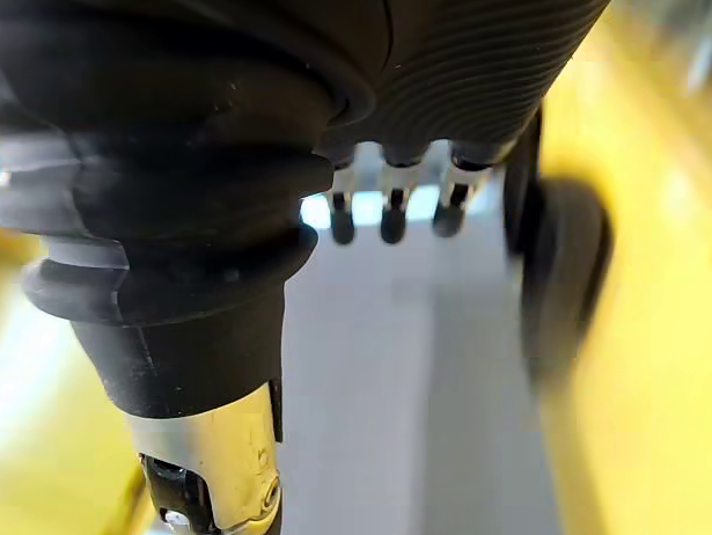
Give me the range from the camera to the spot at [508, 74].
About 7.5 cm

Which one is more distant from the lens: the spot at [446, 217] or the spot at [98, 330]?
The spot at [446, 217]

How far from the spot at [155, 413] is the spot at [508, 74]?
About 10.4 cm

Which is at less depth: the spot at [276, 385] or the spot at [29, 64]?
The spot at [29, 64]

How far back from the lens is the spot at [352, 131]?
About 9.8 cm

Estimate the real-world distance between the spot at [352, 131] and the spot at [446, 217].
About 10.2 cm

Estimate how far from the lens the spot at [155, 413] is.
About 7.3 cm

